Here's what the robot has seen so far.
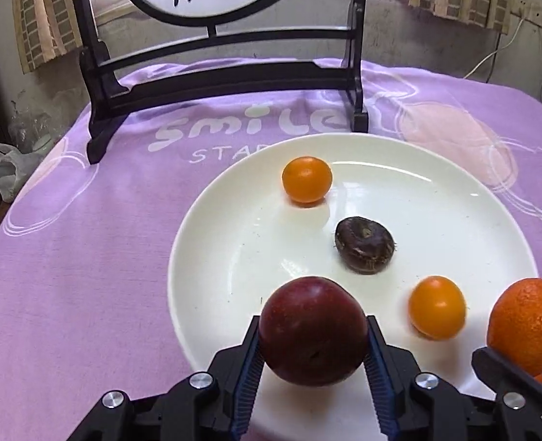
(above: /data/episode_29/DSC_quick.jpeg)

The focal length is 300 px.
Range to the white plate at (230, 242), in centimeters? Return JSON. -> {"answer_cm": 21.9}
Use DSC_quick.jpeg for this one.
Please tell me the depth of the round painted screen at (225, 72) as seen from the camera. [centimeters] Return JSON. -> {"answer_cm": 35.0}
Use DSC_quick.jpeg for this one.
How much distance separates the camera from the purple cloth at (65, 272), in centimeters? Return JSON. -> {"answer_cm": 22.1}
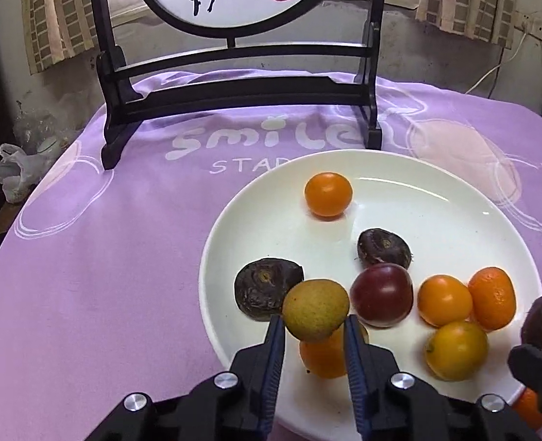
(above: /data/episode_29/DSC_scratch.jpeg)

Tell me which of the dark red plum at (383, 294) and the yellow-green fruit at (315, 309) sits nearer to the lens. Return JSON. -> {"answer": "yellow-green fruit"}
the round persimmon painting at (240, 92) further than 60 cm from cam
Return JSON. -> {"answer": false}
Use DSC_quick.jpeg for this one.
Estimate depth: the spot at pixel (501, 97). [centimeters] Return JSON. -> {"answer_cm": 37.8}
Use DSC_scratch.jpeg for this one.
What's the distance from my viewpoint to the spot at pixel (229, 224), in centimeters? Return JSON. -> {"answer_cm": 22.7}
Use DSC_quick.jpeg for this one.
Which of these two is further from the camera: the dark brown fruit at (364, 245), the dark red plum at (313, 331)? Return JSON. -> {"answer": "dark brown fruit"}
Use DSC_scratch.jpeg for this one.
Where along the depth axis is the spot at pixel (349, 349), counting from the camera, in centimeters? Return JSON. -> {"answer_cm": 9.3}
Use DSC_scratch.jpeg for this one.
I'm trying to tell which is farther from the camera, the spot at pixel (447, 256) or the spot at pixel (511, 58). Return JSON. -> {"answer": "spot at pixel (511, 58)"}
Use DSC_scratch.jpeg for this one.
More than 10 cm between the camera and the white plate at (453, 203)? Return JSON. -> {"answer": true}
